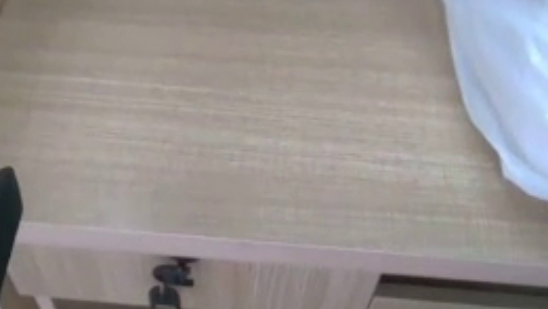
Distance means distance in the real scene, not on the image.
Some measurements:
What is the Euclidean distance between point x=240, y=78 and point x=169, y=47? 64 millimeters
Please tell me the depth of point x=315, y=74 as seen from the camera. 549 millimeters
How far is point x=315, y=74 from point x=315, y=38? 40 millimeters
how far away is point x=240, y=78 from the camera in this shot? 539 millimeters
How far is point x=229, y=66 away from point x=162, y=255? 158 millimeters
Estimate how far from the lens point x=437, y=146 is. 516 millimeters
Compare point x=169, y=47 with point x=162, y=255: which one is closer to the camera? point x=162, y=255
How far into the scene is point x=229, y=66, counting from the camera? 546 millimeters
